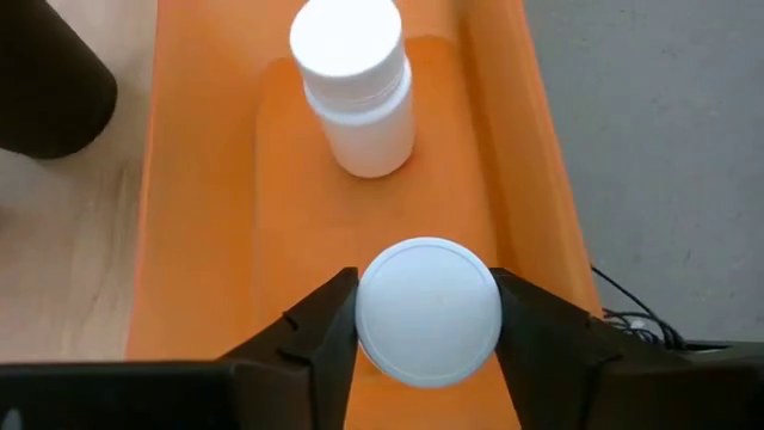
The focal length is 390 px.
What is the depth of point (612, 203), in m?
0.975
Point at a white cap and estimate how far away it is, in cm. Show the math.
Pixel: (427, 302)
Edges: (428, 238), (428, 387)
Size in pixels = 387 - 238 = 149 px
True size ≈ 3.5 cm
Distance from the camera = focal length * true size / size in pixels = 390 * 3.5 / 149 = 9.2 cm
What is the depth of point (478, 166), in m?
0.178
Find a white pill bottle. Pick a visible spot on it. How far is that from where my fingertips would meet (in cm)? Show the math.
Where the fingertips would meet: pixel (422, 283), depth ≈ 10.9 cm
White pill bottle: pixel (346, 35), depth ≈ 12.2 cm
Forward = object depth - fingertip depth = 12.2 - 10.9 = 1.3 cm
Right of the fingertips ≈ -2.2 cm
Down from the fingertips ≈ -7.6 cm
Distance = sqrt(forward^2 + right^2 + down^2) = sqrt(1.3^2 + (-2.2)^2 + (-7.6)^2) = 8.0 cm
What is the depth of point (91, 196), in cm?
19.6
